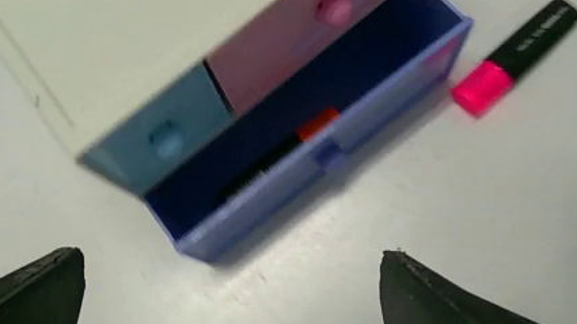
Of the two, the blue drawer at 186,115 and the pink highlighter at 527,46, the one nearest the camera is the blue drawer.
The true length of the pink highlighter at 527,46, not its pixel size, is 11 centimetres.
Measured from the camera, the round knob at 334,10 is 28 centimetres away.
